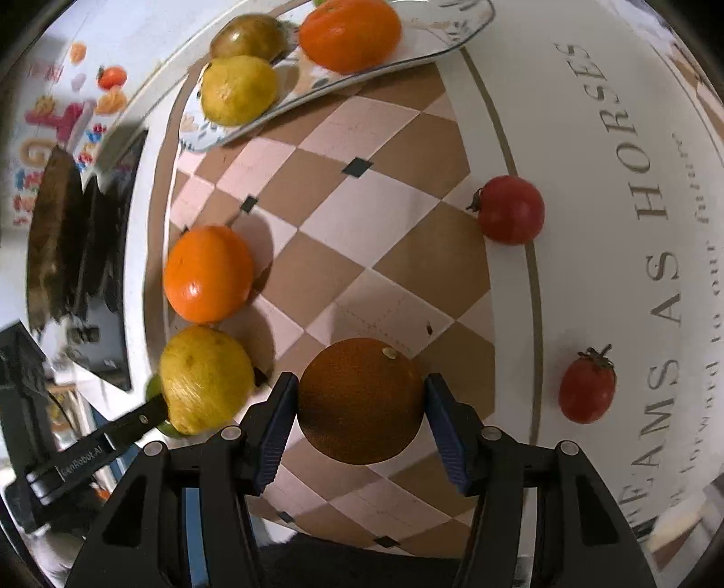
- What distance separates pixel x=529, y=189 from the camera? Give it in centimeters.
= 9.3
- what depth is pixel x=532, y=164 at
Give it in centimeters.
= 11.0
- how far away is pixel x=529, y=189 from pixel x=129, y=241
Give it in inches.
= 16.3
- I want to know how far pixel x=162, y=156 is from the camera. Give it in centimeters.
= 24.0
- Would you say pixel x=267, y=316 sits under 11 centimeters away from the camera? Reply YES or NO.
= NO.
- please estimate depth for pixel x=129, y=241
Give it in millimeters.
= 267
